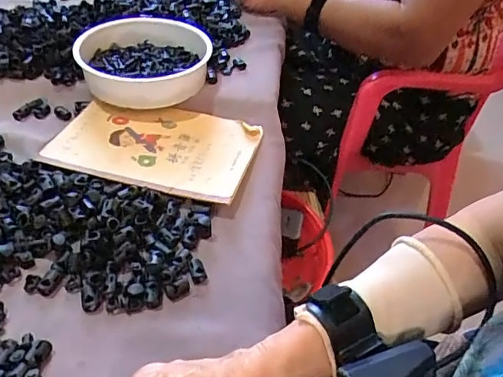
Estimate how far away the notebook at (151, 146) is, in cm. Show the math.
Opposite edges: (61, 130), (247, 168)
True size ≈ 21.0 cm
Size in the image = √((247 - 61)² + (168 - 130)²) = 190 px
Focal length ≈ 470 px
Depth = focal length × true size / size in the image = 470 × 21.0 / 190 = 51.9 cm
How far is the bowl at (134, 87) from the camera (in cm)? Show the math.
Opposite edges: (72, 52), (212, 52)
True size ≈ 18.0 cm
Size in the image = 212 - 72 = 140 px
Depth = focal length × true size / size in the image = 470 × 18.0 / 140 = 60.4 cm
